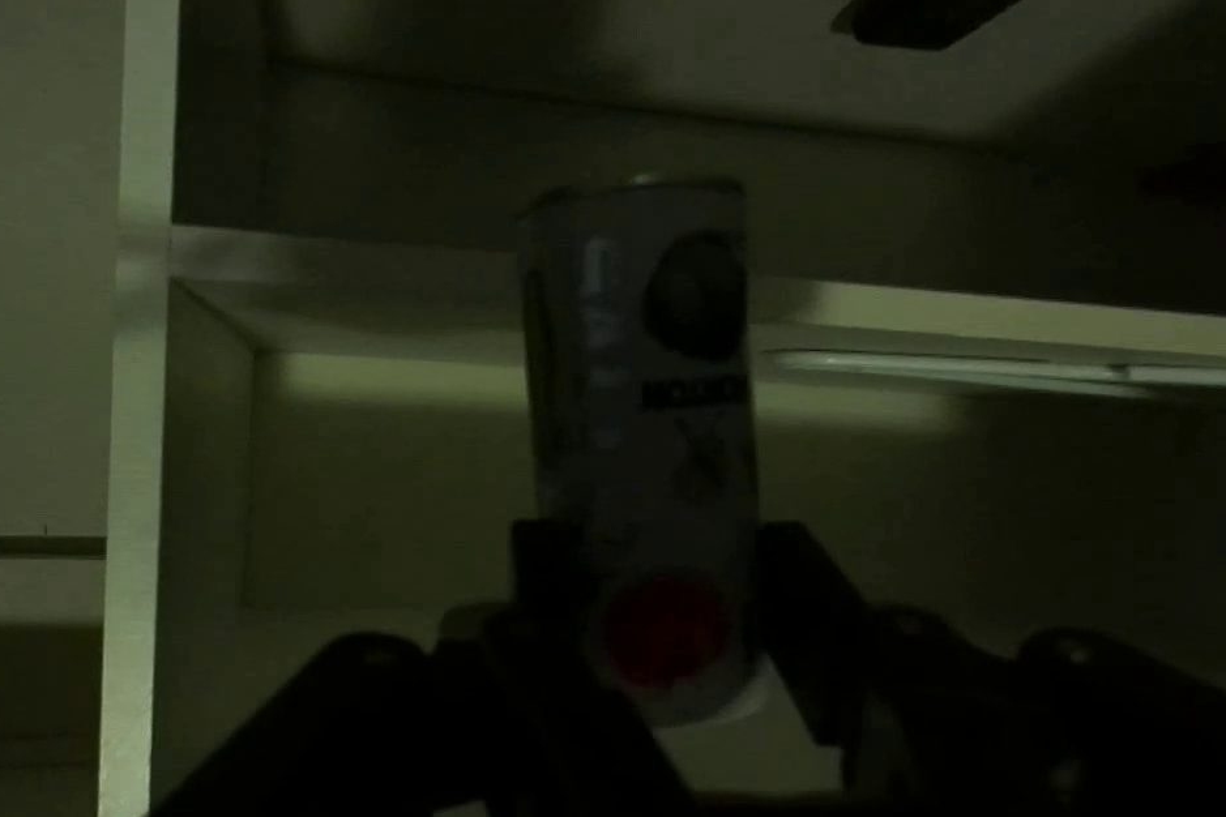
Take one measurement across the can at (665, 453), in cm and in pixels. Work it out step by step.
Real size ≈ 3.7 cm
Edges: (533, 459), (757, 449)
Size in the image = √((757 − 533)² + (459 − 449)²) = 224 px
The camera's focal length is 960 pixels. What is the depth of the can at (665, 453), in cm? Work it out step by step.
Depth = focal length × real size / size in the image = 960 × 3.7 / 224 = 15.9 cm
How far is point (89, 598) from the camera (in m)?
0.606
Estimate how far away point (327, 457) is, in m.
0.633
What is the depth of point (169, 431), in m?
0.263
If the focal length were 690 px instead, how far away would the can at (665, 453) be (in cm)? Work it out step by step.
Depth = focal length × real size / size in the image = 690 × 3.7 / 224 = 11.4 cm
